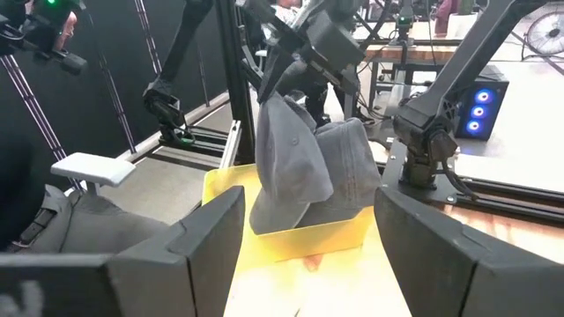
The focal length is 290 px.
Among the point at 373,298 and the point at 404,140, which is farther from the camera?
the point at 404,140

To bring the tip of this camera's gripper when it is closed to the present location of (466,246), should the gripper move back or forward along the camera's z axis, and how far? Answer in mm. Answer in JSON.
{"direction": "back", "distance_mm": 46}

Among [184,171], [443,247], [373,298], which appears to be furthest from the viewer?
[184,171]

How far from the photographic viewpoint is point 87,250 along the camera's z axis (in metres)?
0.67

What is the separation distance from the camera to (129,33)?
234.5 centimetres

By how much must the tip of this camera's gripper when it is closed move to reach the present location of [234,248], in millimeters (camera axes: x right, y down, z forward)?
(-26, 12, -14)

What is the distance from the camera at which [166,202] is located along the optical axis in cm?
197.3

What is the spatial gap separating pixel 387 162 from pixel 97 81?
2.35 meters

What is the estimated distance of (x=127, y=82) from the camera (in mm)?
2434

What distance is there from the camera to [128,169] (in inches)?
31.08

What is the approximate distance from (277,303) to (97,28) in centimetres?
248.8

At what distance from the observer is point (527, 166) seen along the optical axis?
0.59 m

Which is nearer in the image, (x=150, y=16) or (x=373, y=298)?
(x=373, y=298)

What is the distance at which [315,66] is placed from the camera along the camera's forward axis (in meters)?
0.35

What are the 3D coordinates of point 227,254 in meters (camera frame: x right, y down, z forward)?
(-0.016, 0.030, 0.087)

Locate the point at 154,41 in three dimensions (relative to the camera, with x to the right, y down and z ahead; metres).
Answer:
(-1.158, -1.051, 2.589)

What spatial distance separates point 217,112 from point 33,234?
2.80m

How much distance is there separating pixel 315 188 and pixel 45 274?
34.2 cm

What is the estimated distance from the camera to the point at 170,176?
7.403 feet

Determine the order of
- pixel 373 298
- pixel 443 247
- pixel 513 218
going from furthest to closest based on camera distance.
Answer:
pixel 513 218 → pixel 373 298 → pixel 443 247

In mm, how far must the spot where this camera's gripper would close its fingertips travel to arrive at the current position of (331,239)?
342

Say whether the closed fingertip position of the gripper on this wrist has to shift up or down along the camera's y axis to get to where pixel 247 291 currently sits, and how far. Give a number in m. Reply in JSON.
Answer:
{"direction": "down", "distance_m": 0.168}

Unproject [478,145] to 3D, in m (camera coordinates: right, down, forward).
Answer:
(1.549, -0.086, 2.215)

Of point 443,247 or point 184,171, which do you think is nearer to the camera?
point 443,247

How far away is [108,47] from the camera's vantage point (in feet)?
7.28

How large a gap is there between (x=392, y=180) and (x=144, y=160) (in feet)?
7.98

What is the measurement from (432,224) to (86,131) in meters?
2.59
